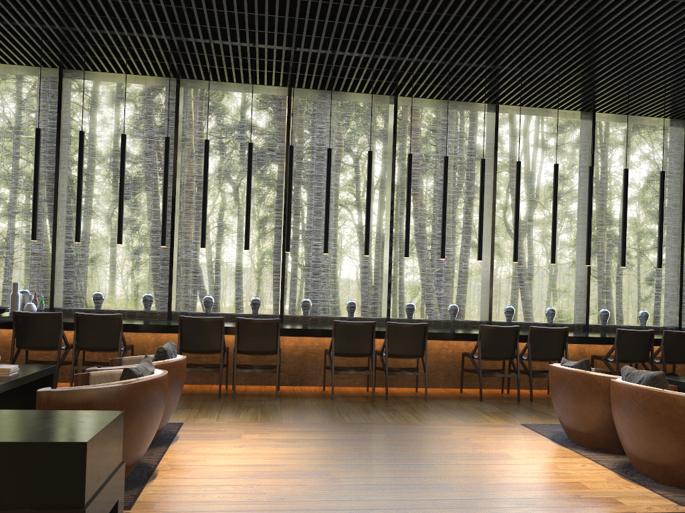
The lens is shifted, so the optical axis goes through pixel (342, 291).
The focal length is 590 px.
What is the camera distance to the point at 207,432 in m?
4.54

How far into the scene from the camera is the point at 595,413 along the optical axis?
4300mm

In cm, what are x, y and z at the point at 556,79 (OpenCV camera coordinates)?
(275, -273, 761)

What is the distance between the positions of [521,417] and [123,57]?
20.5ft

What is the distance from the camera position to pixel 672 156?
921cm

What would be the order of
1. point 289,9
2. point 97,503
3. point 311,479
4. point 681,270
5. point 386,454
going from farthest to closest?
point 681,270 > point 289,9 > point 386,454 > point 311,479 > point 97,503

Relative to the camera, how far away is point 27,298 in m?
6.89

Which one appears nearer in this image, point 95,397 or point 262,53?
point 95,397

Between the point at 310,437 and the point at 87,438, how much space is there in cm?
246

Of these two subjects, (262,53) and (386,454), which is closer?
(386,454)

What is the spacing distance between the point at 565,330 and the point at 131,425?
498cm

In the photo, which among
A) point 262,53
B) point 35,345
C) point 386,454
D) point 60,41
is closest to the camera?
point 386,454

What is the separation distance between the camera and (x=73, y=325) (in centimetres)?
632

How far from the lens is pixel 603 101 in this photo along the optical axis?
837 centimetres

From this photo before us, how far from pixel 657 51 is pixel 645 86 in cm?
126

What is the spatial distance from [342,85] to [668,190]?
520 cm

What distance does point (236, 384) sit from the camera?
22.6ft

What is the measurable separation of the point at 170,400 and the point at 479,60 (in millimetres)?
5491

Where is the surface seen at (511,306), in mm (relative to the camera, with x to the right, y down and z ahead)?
(2468, 225, 8652)

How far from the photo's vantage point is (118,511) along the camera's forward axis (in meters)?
2.63

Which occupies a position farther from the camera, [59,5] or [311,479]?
[59,5]

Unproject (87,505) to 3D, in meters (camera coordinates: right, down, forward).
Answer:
(-0.93, 0.78, 2.17)

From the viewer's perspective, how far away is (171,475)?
3458mm
